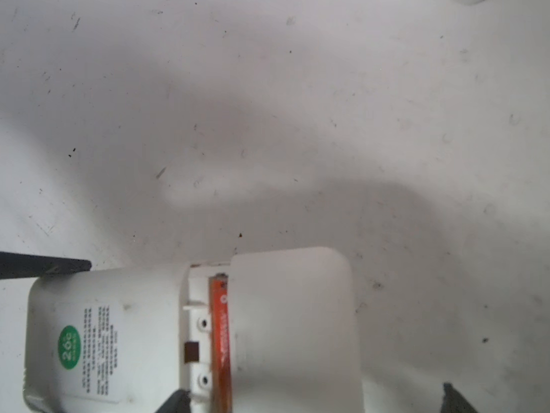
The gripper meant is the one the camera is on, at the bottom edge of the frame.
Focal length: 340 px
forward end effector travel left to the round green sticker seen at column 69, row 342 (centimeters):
3.2
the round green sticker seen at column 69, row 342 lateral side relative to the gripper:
left
